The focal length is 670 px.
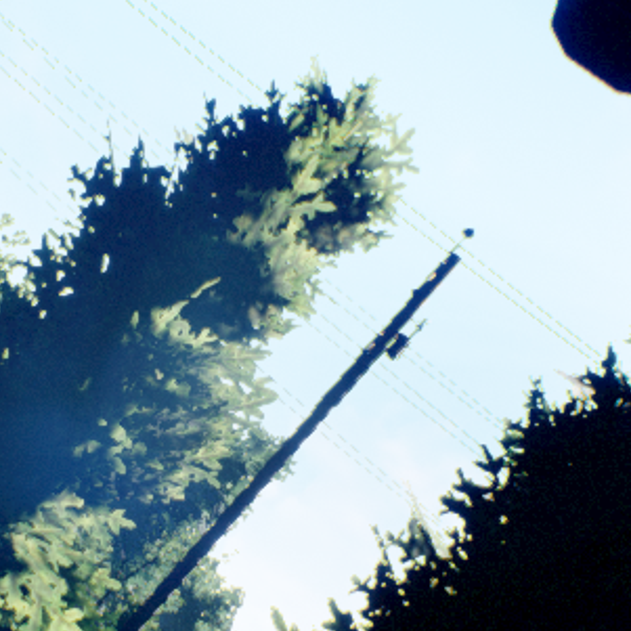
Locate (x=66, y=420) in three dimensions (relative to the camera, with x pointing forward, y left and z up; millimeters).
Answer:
(5811, 2305, -944)

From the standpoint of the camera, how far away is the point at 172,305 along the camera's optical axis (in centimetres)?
662

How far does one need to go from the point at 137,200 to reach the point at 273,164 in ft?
4.93

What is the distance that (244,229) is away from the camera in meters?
7.26

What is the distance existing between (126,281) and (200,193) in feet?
5.23

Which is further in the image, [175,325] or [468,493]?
[468,493]

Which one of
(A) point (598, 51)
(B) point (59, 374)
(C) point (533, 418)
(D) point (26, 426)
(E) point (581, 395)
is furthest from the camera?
(E) point (581, 395)

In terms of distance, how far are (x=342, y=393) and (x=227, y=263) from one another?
368cm

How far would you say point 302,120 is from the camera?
8.05 m

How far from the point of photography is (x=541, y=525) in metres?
7.21

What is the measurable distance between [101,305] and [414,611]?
4.82 m

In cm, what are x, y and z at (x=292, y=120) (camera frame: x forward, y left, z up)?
(827, 36, 219)

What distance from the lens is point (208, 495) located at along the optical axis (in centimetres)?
7502

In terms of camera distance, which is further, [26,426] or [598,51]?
[26,426]

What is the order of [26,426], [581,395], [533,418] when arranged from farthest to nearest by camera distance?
[581,395] > [533,418] > [26,426]

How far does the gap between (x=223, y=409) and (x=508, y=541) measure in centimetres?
317

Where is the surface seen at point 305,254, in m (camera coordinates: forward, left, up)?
(7.23, 0.17, 0.60)

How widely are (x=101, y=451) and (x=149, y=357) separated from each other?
976 mm

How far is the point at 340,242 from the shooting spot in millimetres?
8931

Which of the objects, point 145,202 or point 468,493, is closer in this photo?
point 145,202

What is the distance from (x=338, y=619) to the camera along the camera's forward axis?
7.31m

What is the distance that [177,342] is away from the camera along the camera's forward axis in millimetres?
6833

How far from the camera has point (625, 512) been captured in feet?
24.4
